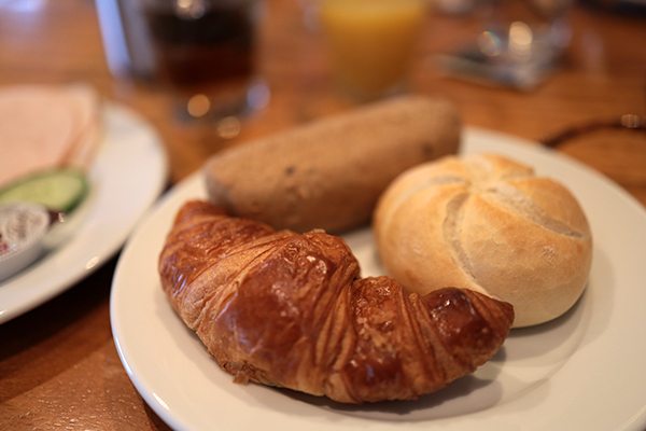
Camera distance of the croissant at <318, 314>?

~0.216 meters

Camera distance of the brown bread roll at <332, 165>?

~0.305 meters

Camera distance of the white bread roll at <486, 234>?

~0.248 meters

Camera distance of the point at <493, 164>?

~0.282 meters

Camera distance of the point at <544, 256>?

~0.243 meters

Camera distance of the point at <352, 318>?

~0.223 meters

